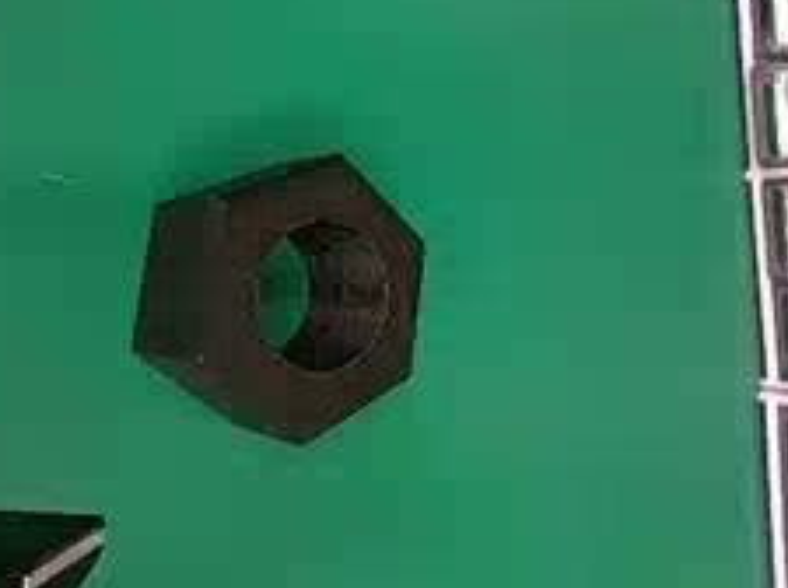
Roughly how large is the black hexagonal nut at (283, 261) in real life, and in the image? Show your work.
True size ~ 8.8 cm
Endpoints: (263, 432), (295, 161)
Apparent size = sqrt((295 - 263)**2 + (432 - 161)**2) = 273 px
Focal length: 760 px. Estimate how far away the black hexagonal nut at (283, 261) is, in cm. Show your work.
Depth = focal length * true size / apparent size = 760 * 8.8 / 273 = 24.5 cm
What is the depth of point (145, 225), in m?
0.26
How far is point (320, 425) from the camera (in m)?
0.25
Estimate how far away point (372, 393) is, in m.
0.27
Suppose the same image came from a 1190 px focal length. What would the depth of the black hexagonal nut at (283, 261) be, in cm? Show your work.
Depth = focal length * true size / apparent size = 1190 * 8.8 / 273 = 38.4 cm
